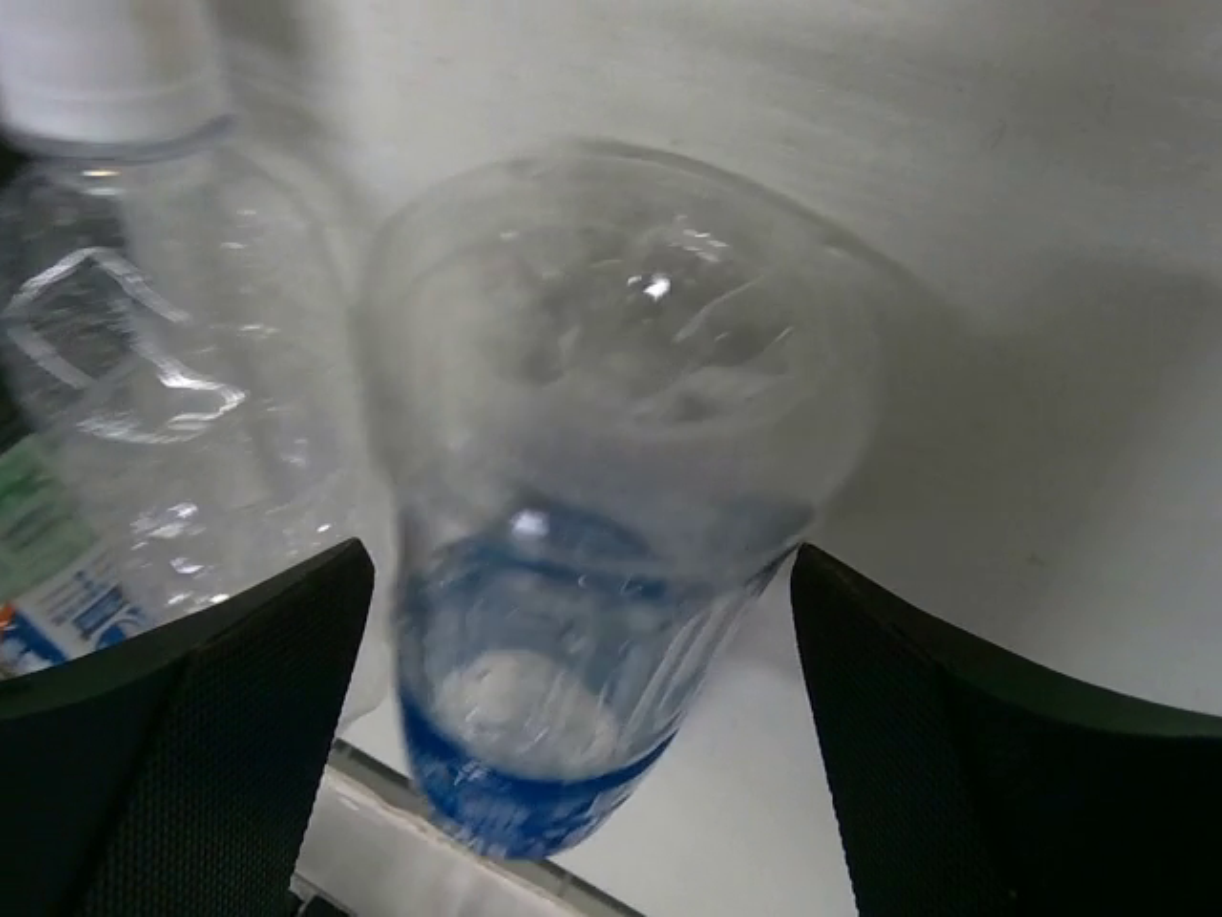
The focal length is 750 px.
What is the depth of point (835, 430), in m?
0.137
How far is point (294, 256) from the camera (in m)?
0.174
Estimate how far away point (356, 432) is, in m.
0.208
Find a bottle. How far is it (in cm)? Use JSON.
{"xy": [617, 342], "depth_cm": 14.7}
